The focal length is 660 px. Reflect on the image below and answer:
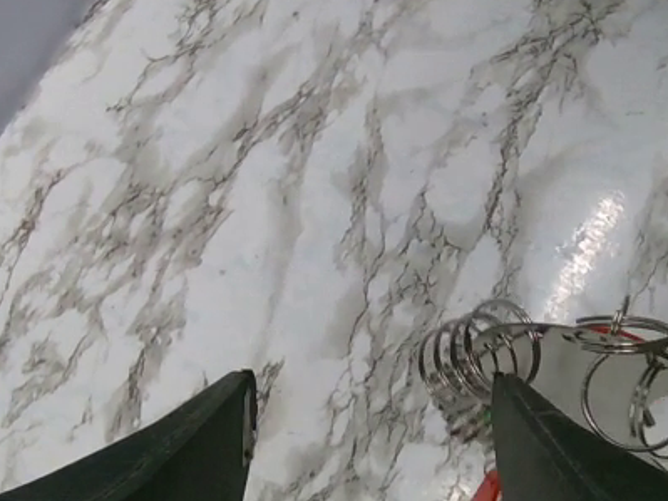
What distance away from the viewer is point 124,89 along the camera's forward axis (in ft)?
1.847

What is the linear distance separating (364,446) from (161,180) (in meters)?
0.259

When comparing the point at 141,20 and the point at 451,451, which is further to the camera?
the point at 141,20

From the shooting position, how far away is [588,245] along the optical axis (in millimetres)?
408

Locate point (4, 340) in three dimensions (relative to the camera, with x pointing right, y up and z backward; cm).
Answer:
(-25.2, -7.0, -52.3)

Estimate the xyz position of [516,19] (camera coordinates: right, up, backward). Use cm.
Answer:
(13.2, 16.6, -47.4)

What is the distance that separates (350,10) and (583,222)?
0.245m

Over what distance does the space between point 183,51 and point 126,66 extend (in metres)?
0.052

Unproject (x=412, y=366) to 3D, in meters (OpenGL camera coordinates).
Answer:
(0.051, -0.075, -0.419)

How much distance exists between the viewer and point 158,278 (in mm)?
498

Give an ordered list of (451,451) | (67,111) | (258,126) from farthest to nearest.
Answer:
1. (67,111)
2. (258,126)
3. (451,451)

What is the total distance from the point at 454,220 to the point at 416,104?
0.308 ft

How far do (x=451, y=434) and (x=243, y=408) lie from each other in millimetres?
285

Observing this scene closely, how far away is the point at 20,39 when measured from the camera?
579 mm

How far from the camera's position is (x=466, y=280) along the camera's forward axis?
42.6cm

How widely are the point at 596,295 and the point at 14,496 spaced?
37.5 cm

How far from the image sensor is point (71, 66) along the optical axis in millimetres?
589

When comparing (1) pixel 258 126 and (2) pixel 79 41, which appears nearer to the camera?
(1) pixel 258 126

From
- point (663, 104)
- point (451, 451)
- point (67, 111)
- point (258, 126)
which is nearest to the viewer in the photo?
point (451, 451)

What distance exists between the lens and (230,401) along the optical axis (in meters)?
0.127

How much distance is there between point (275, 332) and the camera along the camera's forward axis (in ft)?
1.496

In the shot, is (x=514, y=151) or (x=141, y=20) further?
(x=141, y=20)

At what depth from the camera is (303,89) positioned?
20.11 inches
